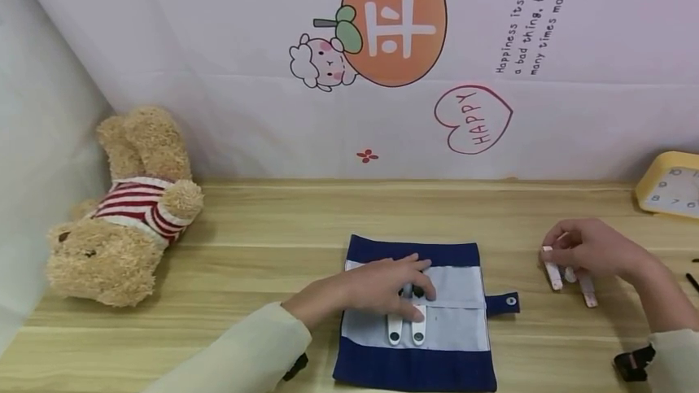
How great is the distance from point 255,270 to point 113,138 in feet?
0.980

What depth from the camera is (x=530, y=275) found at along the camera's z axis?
0.509m

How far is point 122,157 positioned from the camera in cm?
59.6

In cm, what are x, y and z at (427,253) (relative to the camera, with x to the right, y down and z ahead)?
(11.2, 9.2, 54.4)

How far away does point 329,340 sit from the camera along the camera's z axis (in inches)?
18.24

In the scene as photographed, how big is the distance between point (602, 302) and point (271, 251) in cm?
46.0

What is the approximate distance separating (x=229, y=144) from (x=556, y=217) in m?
0.535

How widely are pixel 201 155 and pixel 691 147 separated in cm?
75.5

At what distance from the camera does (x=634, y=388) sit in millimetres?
403

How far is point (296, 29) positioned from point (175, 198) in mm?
274

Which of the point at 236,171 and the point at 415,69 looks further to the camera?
the point at 236,171

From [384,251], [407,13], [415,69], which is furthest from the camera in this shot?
[384,251]

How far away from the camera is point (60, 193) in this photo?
0.562 meters

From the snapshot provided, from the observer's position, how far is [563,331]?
17.62 inches

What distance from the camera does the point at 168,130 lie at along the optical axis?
0.563 metres

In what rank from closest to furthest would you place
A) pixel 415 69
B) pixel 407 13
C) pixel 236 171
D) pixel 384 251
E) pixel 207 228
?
pixel 407 13
pixel 415 69
pixel 384 251
pixel 207 228
pixel 236 171

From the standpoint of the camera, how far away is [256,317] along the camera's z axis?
36.6 centimetres

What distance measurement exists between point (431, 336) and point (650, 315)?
0.761ft

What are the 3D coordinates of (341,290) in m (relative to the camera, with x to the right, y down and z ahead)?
(-0.008, 0.108, 0.397)

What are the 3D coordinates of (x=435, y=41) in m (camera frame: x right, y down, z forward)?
(0.104, -0.207, 0.467)

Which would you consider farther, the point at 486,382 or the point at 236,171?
the point at 236,171

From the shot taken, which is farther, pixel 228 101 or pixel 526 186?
pixel 526 186

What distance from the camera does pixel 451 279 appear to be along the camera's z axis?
51.2 cm
